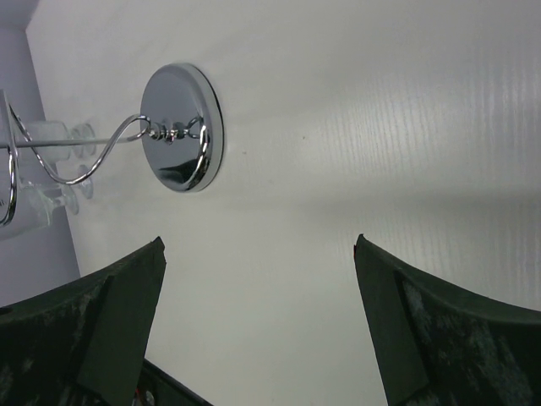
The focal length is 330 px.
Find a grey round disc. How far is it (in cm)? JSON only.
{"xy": [179, 95], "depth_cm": 35.5}
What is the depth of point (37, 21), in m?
0.681
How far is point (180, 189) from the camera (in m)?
0.392
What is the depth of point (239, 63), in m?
0.314
